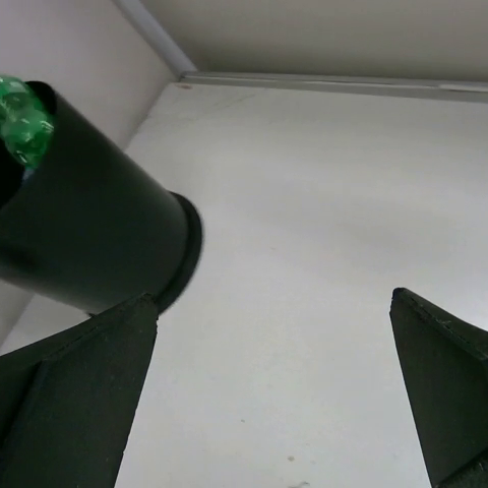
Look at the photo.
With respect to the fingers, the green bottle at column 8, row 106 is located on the left.
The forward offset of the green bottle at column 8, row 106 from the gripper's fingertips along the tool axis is 28.3 cm.
